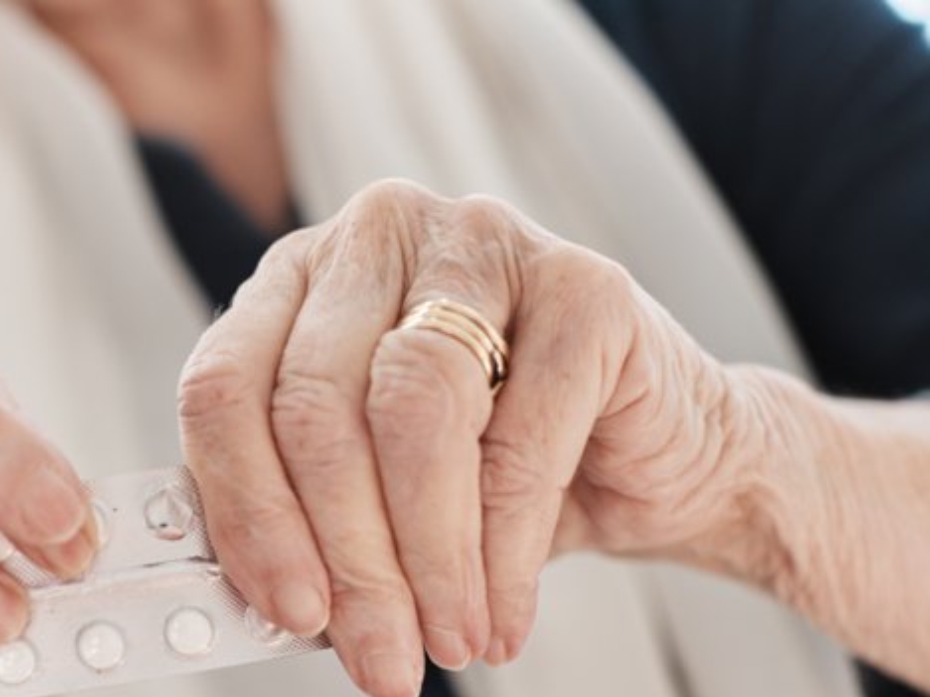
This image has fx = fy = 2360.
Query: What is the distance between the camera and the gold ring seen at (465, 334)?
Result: Somewhere near 415 mm.
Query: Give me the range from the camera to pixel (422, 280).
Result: 425 mm from the camera.
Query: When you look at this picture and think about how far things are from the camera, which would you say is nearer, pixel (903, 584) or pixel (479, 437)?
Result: Pixel (479, 437) sits closer.
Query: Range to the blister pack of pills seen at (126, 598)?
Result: Depth: 414 mm.
